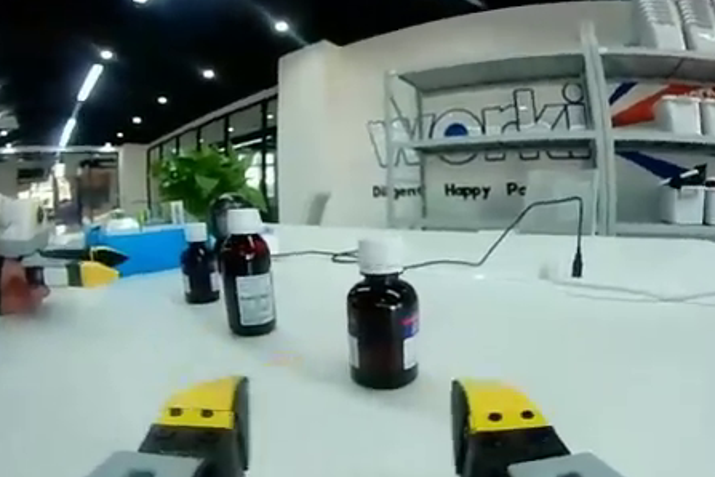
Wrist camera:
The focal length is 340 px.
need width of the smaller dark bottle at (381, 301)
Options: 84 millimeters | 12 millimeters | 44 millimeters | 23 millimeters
44 millimeters
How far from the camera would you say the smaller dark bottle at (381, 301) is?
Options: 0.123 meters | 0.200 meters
0.200 meters
